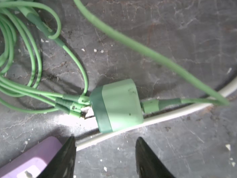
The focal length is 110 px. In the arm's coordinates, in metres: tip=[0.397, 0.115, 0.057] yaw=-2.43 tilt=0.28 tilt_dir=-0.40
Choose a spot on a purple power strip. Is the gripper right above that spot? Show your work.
Purple power strip: at (35, 154)
Spot straight below the gripper: (107, 127)
Gap right in the picture ≈ -0.084 m
Gap up in the picture ≈ -0.042 m
Picture right, in the arm's axes = (cos(yaw), sin(yaw)) = (cos(-2.43), sin(-2.43)) = (-0.757, -0.653)
Picture up, in the arm's axes = (-sin(yaw), cos(yaw)) = (0.653, -0.757)
Move = gap right × picture right + gap up × picture up = -0.084 × (-0.757, -0.653) + (-0.042) × (0.653, -0.757) = (0.036, 0.087) m
Goal = tip + move = (0.397, 0.115) + (0.036, 0.087) = (0.433, 0.202) m
Length of the move = √(0.036² + 0.087²) = 0.094 m
Lined up (within 0.02 m)? 0.094 ≥ 0.02, so no
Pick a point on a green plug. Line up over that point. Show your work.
Green plug: at (117, 105)
Spot straight below the gripper: (107, 127)
Gap right in the picture ≈ 0.009 m
Gap up in the picture ≈ 0.021 m
Picture right, in the arm's axes = (cos(yaw), sin(yaw)) = (cos(-2.43), sin(-2.43)) = (-0.757, -0.653)
Picture up, in the arm's axes = (-sin(yaw), cos(yaw)) = (0.653, -0.757)
Move = gap right × picture right + gap up × picture up = 0.009 × (-0.757, -0.653) + 0.021 × (0.653, -0.757) = (0.007, -0.022) m
Goal = tip + move = (0.397, 0.115) + (0.007, -0.022) = (0.404, 0.093) m
Length of the move = √(0.007² + (-0.022)²) = 0.023 m
Lined up to begin with (within 0.02 m)? 0.023 ≥ 0.02, so no
